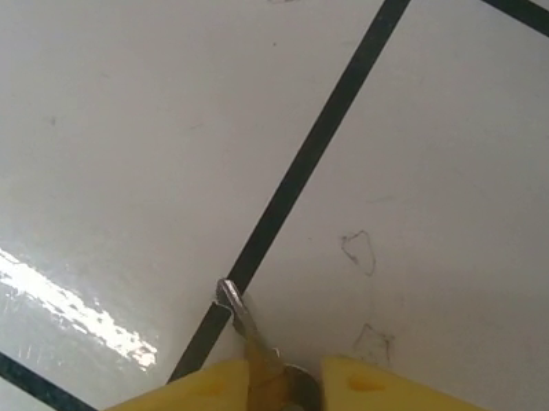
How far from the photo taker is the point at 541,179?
9.3cm

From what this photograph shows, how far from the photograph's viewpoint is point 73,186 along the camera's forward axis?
96mm

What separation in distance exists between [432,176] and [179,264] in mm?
47

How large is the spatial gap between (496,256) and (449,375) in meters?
0.02

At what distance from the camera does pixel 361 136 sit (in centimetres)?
9.4

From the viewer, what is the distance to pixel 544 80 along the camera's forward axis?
9.2cm

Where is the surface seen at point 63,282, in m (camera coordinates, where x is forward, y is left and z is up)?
(0.097, 0.038, -0.014)

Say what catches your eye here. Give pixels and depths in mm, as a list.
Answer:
- key (248, 333): 96 mm

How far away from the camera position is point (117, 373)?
0.320 feet

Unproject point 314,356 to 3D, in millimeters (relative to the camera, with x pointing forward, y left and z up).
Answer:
(96, -7, -26)

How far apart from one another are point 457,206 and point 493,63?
0.03m

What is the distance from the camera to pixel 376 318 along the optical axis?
3.74 inches

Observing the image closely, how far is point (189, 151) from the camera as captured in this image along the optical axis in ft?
0.31

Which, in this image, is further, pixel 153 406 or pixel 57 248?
pixel 57 248

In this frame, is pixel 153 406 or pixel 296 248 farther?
pixel 296 248

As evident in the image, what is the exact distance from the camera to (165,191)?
96 mm

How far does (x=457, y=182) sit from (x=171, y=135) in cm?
5.0
